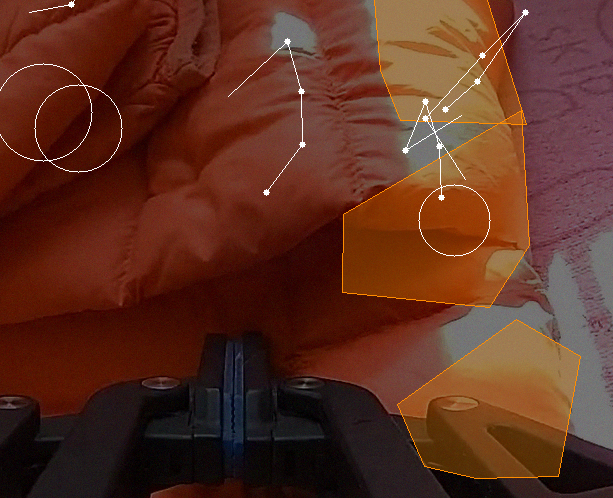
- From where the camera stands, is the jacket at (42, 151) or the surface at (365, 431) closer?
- the surface at (365, 431)
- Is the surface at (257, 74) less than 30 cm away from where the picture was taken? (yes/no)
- yes
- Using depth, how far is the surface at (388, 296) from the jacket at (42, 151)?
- 9.4 cm
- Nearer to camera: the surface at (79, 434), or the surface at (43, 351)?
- the surface at (79, 434)
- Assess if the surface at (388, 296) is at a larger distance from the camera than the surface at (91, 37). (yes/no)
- no
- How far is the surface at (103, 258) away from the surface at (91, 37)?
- 6.0 cm
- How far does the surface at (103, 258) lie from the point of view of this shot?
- 16.9 cm
